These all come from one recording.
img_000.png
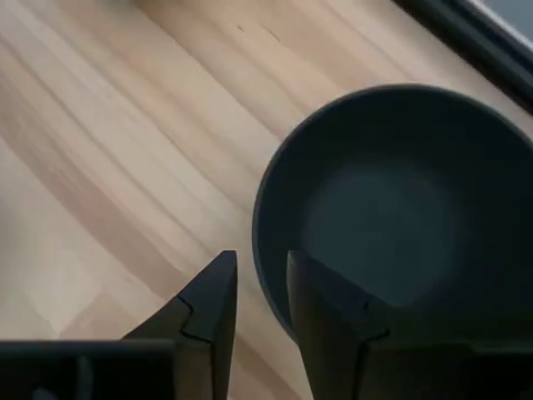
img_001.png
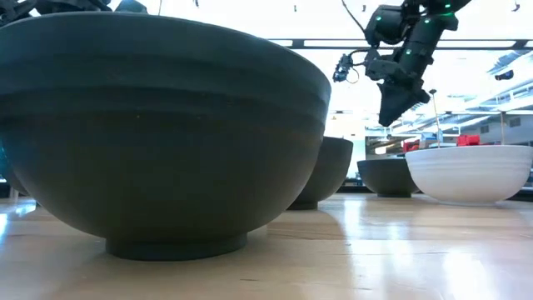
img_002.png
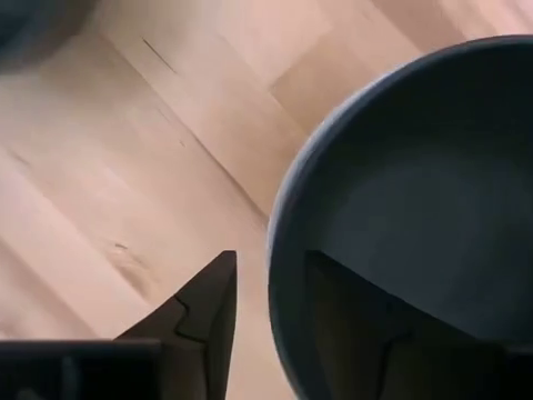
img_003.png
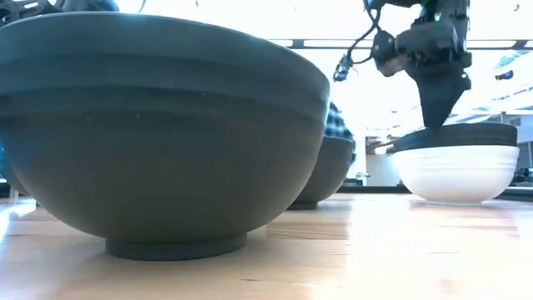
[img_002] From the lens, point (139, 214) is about 21 cm away.
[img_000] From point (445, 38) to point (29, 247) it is 35 cm.
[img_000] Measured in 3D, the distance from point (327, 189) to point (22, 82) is 25 cm.
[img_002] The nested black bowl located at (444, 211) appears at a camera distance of 17 cm.
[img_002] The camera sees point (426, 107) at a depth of 15 cm.
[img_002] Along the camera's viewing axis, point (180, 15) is 19 cm out.
